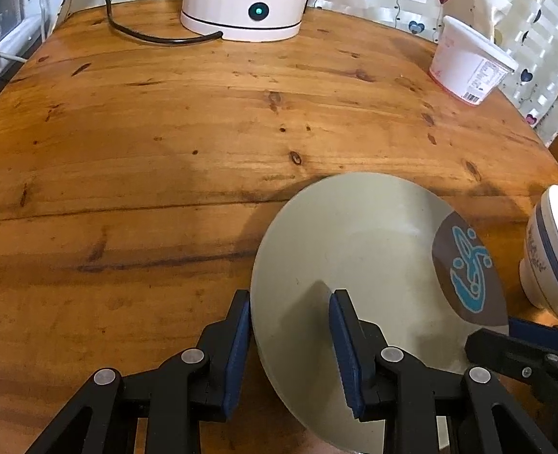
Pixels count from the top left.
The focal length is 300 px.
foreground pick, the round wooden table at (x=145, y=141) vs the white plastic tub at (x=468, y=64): the round wooden table
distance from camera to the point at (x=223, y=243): 14.3 cm
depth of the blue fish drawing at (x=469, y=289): 14.1 cm
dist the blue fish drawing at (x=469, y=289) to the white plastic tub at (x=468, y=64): 28.7 cm
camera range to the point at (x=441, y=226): 15.8 cm
